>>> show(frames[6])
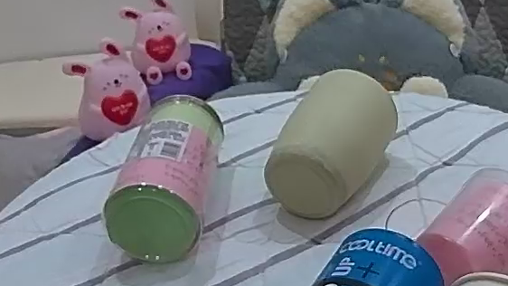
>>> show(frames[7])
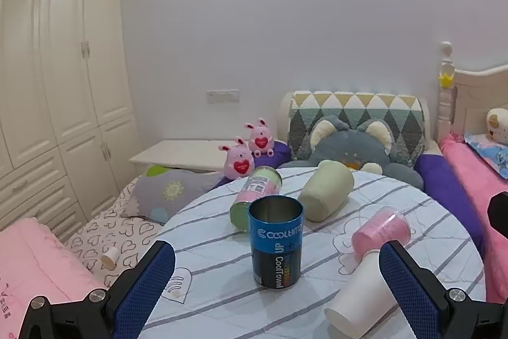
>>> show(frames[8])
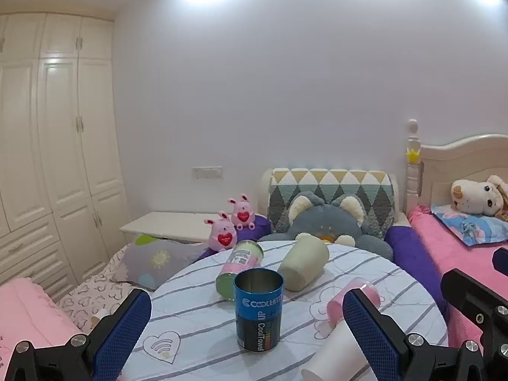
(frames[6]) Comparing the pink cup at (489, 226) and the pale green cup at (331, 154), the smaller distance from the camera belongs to the pink cup.
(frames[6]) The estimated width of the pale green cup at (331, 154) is 7.3 cm.
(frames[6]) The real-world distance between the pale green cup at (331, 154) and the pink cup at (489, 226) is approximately 12.0 cm.
